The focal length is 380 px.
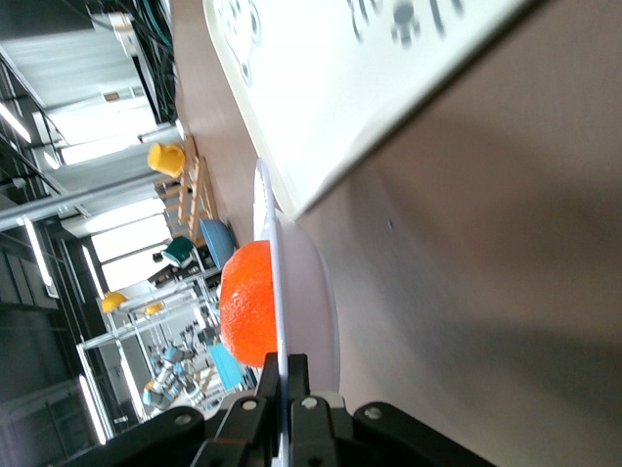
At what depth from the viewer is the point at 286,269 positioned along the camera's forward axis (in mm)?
168

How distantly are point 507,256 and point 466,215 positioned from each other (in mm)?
28

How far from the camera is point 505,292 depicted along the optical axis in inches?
7.17

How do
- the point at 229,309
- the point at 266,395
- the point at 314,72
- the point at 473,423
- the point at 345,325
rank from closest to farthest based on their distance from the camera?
the point at 266,395
the point at 229,309
the point at 473,423
the point at 314,72
the point at 345,325

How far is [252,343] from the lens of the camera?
19.4 cm

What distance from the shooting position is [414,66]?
182 mm

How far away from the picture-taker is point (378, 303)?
311 mm

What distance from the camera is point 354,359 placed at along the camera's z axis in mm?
412

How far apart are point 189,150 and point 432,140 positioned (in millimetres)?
908

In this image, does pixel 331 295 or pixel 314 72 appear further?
pixel 314 72

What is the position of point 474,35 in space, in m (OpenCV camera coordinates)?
(0.064, -0.077, 0.147)

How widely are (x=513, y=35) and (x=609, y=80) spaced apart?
1.46 inches

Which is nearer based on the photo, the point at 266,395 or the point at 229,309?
the point at 266,395

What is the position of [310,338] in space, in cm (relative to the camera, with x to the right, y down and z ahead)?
(0.0, 4.5, 16.2)

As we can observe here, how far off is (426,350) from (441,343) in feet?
0.07

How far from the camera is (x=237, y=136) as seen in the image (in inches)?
21.91

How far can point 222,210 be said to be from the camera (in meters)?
0.96

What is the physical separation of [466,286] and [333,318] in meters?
0.08

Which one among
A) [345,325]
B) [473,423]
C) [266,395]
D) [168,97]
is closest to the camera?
[266,395]

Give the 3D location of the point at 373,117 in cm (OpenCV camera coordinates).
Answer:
(3.7, -6.9, 22.7)

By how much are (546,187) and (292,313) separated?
4.42 inches

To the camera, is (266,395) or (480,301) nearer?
(266,395)

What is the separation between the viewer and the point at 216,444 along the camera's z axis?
0.09 meters
